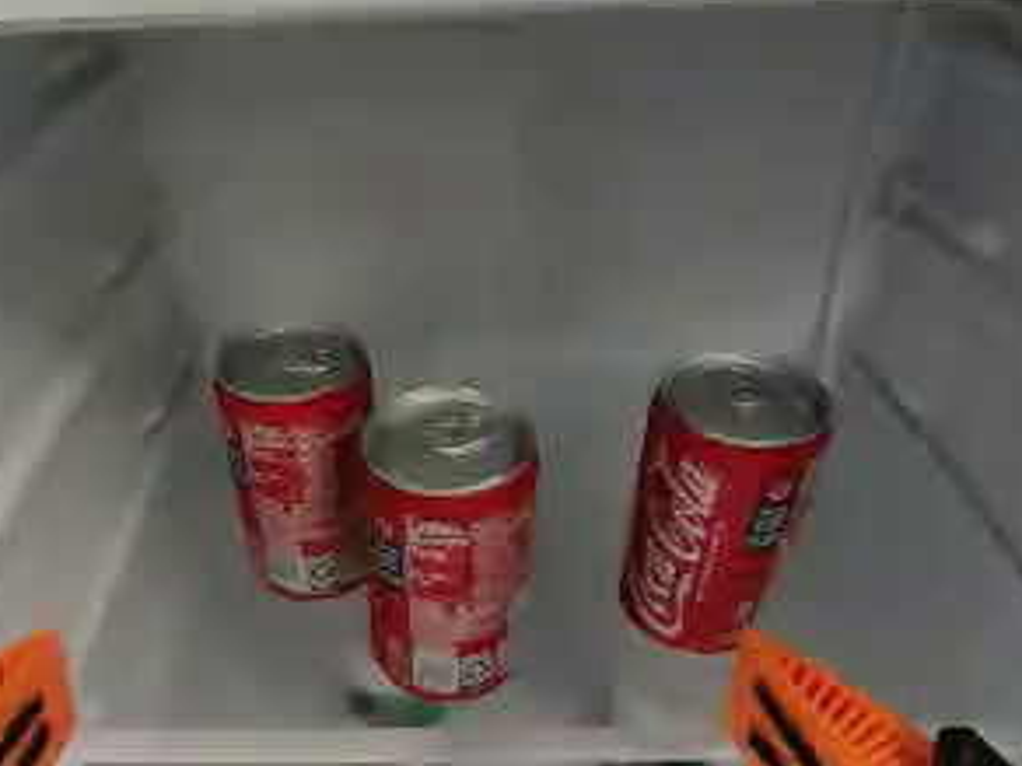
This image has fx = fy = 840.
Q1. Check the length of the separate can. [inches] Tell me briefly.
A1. Estimated 4.4 in.

